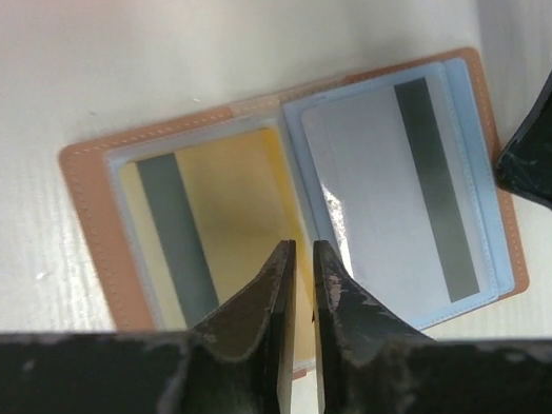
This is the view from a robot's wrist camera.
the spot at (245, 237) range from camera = 0.160m.
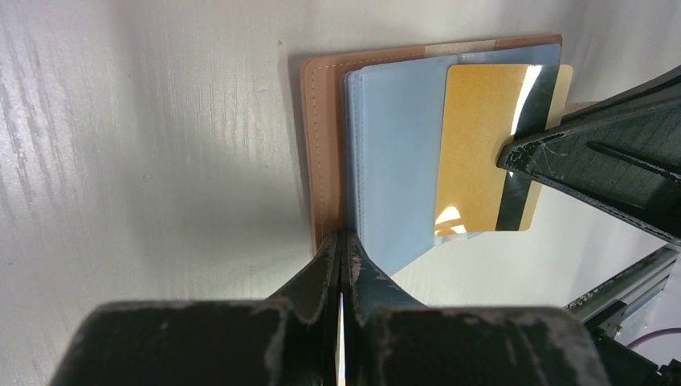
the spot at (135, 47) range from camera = 0.091m.
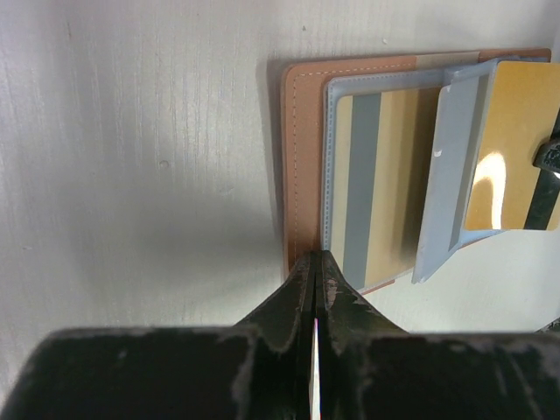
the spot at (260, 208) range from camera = 0.132m.
